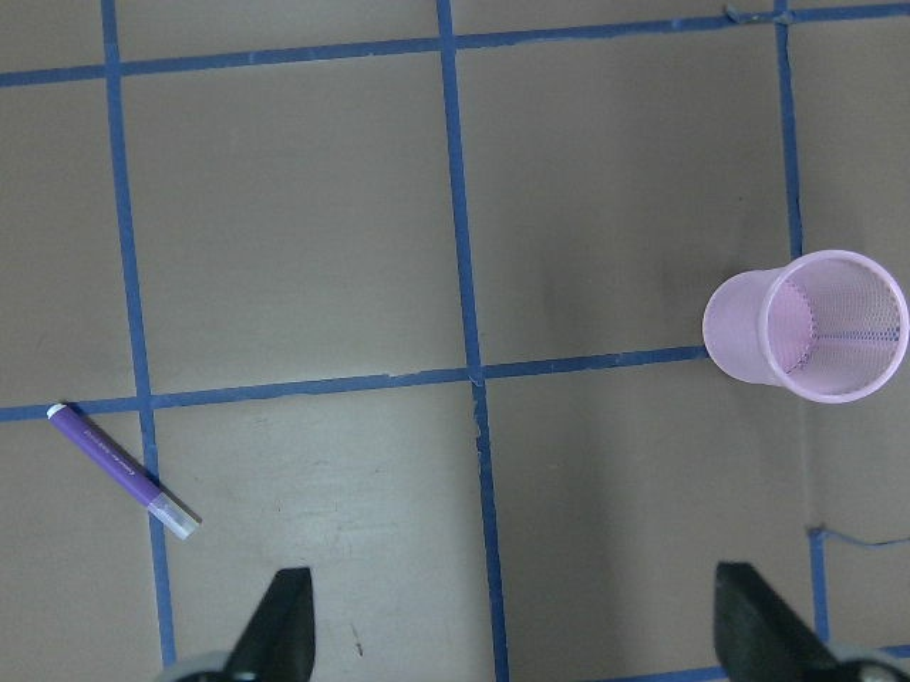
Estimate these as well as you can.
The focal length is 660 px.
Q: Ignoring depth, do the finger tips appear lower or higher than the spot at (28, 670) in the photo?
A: In the photo, the finger tips appear higher than the spot at (28, 670).
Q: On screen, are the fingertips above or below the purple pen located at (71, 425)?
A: The fingertips appear below the purple pen located at (71, 425) in the picture.
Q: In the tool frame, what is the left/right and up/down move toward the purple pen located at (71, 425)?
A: Shift 290 millimetres to the left and 36 millimetres down.
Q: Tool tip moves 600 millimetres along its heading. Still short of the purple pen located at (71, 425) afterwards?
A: No
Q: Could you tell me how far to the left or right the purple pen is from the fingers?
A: From here, 290 millimetres to the left.
